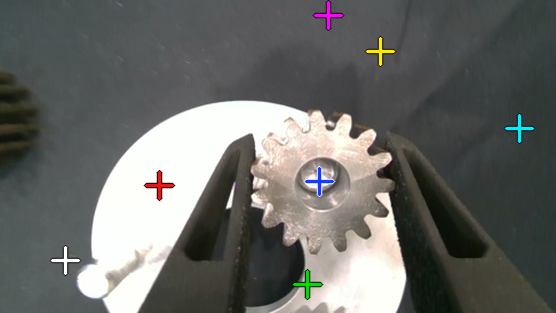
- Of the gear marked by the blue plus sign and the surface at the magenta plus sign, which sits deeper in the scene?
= surface at the magenta plus sign
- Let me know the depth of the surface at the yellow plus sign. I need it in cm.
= 15.0
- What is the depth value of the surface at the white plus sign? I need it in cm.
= 17.4
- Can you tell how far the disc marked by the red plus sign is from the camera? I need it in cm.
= 15.7
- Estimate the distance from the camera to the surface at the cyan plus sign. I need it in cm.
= 15.0
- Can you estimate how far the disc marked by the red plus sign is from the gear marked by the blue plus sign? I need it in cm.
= 7.8
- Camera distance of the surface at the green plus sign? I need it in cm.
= 15.9
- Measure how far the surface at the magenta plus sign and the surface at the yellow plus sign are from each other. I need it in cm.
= 2.5
